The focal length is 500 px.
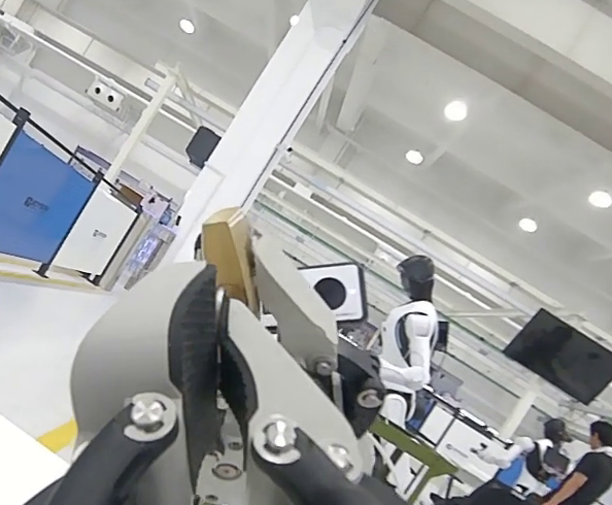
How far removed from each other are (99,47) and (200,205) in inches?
147.03

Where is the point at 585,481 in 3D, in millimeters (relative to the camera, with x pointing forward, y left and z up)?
(3098, -1738, -1414)

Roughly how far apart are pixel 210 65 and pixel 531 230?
17.052 ft

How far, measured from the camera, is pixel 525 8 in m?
5.487

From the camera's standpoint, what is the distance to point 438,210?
7635 mm

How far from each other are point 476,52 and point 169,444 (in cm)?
656.3

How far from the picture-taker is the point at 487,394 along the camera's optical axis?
24.238 feet

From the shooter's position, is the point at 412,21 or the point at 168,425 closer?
the point at 168,425

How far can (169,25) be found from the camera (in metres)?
7.382

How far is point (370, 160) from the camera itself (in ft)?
25.570

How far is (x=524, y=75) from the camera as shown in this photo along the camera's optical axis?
5.950 metres

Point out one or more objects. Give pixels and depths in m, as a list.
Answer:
- key (225, 245): 0.171 m
- dark screen (566, 369): 3.605 m

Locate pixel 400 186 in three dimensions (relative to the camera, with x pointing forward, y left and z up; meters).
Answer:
(7.725, -1.377, 0.970)

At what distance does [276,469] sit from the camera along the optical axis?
8.8 centimetres

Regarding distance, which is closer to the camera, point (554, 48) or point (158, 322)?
point (158, 322)

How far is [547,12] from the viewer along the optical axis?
550.5 cm

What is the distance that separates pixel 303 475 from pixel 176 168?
7.477 m
